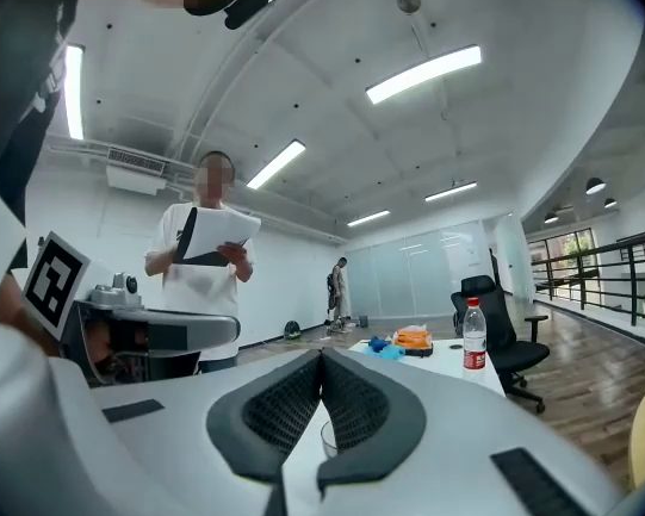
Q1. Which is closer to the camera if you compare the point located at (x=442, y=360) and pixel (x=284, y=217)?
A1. Pretty sure it's the point located at (x=442, y=360).

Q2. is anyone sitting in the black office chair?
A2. No, the chair is empty.

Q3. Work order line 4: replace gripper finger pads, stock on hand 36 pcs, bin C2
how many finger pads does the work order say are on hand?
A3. The work order lists 36 pcs on hand.

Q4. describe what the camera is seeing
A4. A wide-angle view past dark gripper jaws into a bright white room with a wood-look floor, where someone in a white T-shirt holds a clipboard or papers near a table with a bottle on it and a black office chair.

